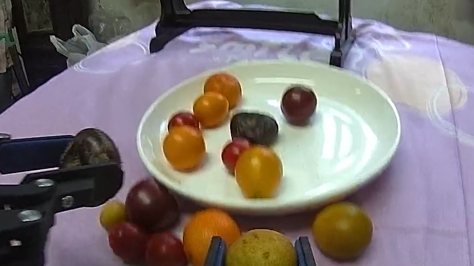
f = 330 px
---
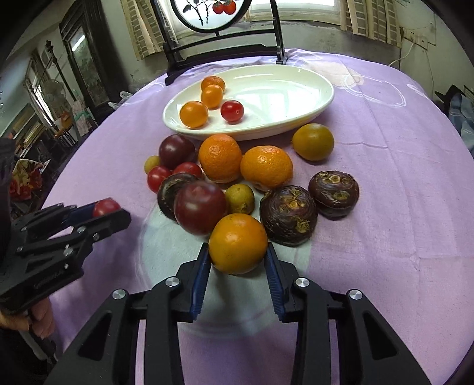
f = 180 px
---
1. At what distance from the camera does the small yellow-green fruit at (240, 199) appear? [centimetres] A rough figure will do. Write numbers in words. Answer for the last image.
fourteen centimetres
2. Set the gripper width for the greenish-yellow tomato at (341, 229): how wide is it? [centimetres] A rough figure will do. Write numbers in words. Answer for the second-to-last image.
four centimetres
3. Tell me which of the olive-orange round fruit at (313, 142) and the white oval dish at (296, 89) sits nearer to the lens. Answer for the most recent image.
the olive-orange round fruit
